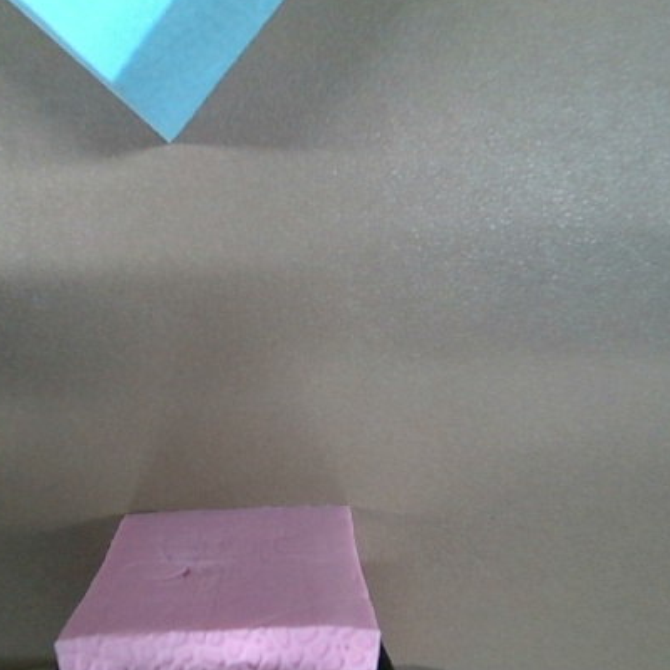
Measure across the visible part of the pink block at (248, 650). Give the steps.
Physical size ≈ 5.7 cm
Edges: (57, 650), (377, 650)
Size in pixels = 377 − 57 = 320 px
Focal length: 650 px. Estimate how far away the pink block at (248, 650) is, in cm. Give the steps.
Depth = focal length × physical size / size in pixels = 650 × 5.7 / 320 = 11.6 cm
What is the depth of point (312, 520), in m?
0.164
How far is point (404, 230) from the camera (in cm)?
15.9
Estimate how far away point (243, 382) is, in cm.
16.7
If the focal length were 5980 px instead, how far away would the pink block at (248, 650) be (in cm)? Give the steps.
Depth = focal length × physical size / size in pixels = 5980 × 5.7 / 320 = 106.5 cm
